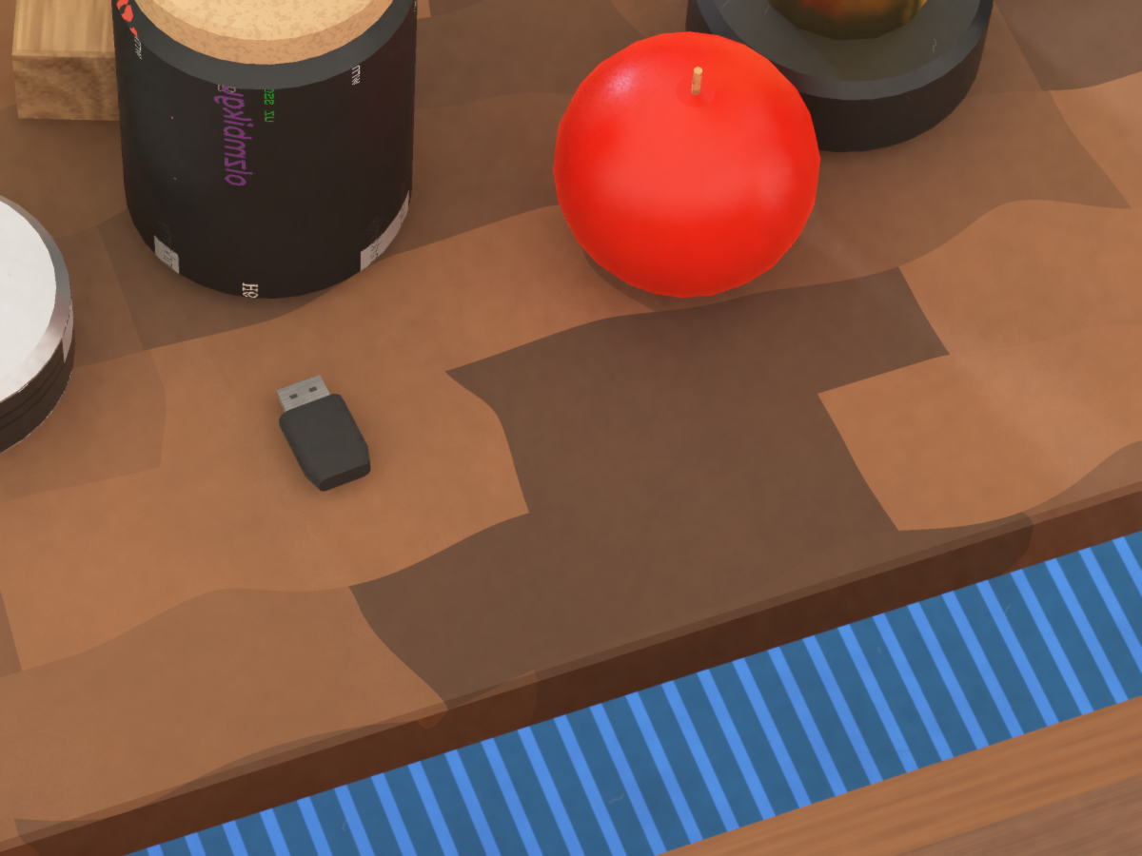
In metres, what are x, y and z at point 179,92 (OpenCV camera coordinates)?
(-0.110, -0.094, 1.190)

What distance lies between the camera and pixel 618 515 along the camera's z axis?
1239mm

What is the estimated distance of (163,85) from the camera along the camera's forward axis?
3.913 ft

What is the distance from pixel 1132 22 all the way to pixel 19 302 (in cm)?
37.0

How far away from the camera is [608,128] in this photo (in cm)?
123.3

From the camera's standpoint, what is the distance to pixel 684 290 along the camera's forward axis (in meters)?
1.25

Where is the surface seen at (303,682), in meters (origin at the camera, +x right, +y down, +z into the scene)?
(-0.076, 0.072, 1.204)

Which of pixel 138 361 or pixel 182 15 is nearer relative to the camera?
pixel 182 15

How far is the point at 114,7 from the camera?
119.7 cm

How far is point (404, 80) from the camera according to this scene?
4.006ft

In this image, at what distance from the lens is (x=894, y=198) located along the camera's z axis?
1305 millimetres

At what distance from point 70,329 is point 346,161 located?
0.316 feet

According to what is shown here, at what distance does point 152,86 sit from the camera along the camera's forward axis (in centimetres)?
119.8

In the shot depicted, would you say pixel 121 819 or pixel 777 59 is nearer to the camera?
pixel 121 819

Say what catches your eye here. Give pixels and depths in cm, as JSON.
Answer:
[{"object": "cube", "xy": [65, 60], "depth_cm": 127.8}]

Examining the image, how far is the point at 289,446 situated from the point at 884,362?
0.18 m

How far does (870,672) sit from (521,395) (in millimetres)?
993
